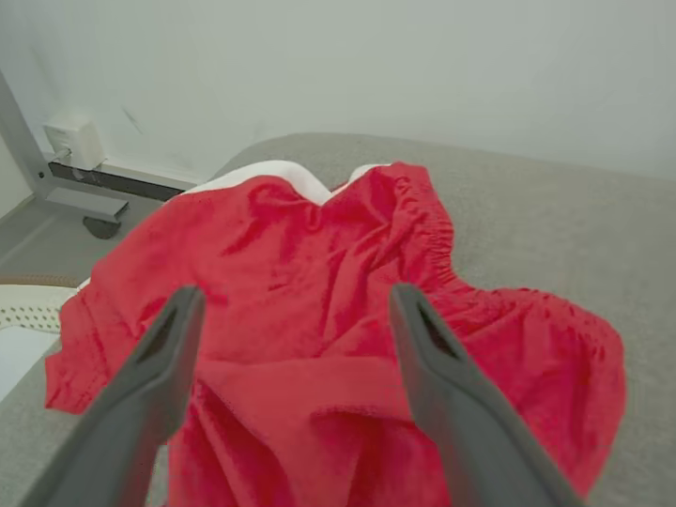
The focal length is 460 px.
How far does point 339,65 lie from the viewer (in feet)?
2.100

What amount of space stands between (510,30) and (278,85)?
0.336 metres

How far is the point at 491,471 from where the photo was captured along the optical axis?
0.222 feet

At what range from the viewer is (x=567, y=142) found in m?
0.610

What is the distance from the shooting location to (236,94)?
75.0cm

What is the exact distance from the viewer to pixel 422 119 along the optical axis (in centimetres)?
66.1

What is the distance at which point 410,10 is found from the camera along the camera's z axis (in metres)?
0.549

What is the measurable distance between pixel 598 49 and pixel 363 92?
283mm

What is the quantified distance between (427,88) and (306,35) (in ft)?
0.591

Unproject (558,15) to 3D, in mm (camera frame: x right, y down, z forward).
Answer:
(232, -253, 502)

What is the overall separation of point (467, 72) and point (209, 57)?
0.396 m

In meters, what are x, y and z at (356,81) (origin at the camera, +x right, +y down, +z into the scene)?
(0.024, -0.244, 0.649)

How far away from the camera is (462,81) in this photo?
0.595 meters

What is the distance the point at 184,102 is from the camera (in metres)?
0.791

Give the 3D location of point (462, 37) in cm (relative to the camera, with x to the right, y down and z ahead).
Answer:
(14.6, -25.7, 55.4)

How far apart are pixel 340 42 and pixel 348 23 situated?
0.101ft

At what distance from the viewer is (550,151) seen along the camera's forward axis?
62.9cm
